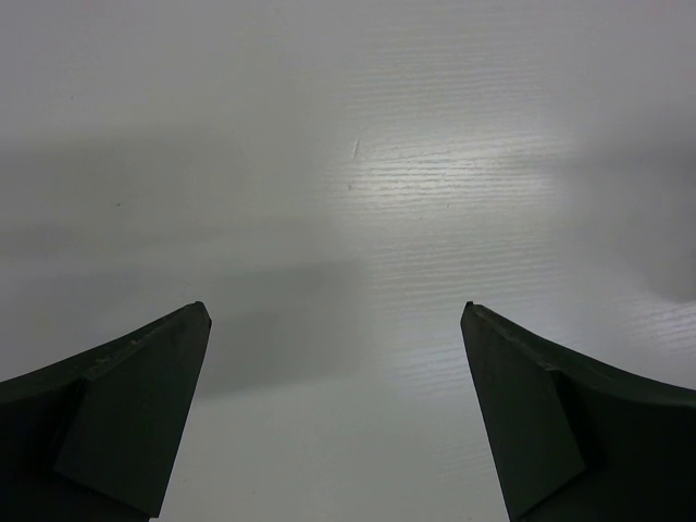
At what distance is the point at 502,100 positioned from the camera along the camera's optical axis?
0.234 metres

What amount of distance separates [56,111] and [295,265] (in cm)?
13.5

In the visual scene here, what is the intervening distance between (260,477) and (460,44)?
268mm

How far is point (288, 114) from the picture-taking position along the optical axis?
0.217m

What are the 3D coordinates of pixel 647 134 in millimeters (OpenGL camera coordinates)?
(176, 76, -251)

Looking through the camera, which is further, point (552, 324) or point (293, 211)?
point (552, 324)

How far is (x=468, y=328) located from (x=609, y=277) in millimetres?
170

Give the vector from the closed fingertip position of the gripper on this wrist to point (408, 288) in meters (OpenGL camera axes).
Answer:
(0.039, 0.003, -0.094)

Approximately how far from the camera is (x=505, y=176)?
241mm

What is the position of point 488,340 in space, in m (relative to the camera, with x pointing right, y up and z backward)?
(0.039, -0.023, -0.122)

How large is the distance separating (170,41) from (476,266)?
0.198 meters

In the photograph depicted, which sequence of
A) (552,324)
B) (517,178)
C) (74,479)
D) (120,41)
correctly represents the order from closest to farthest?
(74,479) < (120,41) < (517,178) < (552,324)

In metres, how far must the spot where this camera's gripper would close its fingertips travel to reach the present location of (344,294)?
0.088

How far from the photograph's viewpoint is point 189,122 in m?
0.210

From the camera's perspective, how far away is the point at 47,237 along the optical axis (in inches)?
8.18

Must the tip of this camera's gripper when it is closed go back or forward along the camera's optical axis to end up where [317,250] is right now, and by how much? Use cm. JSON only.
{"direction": "forward", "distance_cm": 8.2}

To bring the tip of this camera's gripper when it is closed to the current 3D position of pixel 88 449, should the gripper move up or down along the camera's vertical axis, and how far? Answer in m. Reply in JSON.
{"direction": "down", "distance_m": 0.019}

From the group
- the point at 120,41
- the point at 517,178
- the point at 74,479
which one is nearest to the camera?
the point at 74,479

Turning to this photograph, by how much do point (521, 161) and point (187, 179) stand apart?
182mm

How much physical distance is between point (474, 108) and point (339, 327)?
14.2 centimetres

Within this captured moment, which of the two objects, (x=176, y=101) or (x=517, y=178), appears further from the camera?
(x=517, y=178)

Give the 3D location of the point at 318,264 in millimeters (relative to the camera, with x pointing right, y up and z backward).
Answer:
(-18, -2, -232)

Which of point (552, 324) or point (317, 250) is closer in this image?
point (317, 250)

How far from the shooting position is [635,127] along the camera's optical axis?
24.9 cm

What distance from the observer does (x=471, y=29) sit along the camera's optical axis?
8.83 inches

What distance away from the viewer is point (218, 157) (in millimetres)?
215

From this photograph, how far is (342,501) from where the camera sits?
0.855 ft
